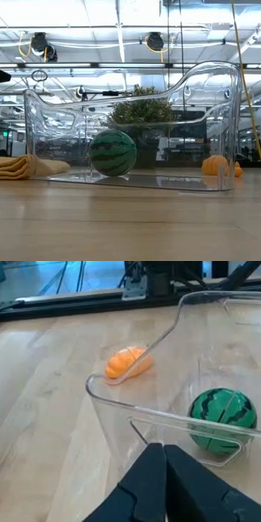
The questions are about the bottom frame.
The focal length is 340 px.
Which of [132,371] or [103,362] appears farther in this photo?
[103,362]

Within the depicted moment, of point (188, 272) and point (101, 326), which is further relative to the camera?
point (188, 272)

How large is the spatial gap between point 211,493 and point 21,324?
727mm

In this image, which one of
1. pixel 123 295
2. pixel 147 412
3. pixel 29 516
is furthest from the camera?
pixel 123 295

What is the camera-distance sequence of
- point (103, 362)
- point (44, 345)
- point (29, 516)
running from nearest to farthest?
point (29, 516)
point (103, 362)
point (44, 345)

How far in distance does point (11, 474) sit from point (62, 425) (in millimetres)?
86

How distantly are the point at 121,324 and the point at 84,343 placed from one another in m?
0.093

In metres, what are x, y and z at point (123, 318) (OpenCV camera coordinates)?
(-0.015, -0.147, 0.689)

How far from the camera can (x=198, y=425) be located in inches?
8.37

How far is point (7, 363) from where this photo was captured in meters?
0.573

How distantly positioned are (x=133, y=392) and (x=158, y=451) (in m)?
0.345

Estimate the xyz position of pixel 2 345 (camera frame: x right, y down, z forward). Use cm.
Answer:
(-24.1, -8.6, 64.0)

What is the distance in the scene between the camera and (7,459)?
0.359 meters

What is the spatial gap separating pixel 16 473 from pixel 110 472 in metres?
0.098

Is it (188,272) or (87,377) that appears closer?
(87,377)

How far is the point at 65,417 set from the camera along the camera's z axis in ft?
1.358

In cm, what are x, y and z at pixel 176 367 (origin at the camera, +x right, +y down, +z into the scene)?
(6.6, -3.4, 48.8)

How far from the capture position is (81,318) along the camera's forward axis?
2.360ft

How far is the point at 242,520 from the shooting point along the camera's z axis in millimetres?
60

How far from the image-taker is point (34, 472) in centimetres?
33.6

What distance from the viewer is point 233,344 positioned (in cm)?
52.1

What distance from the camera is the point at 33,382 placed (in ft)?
1.648
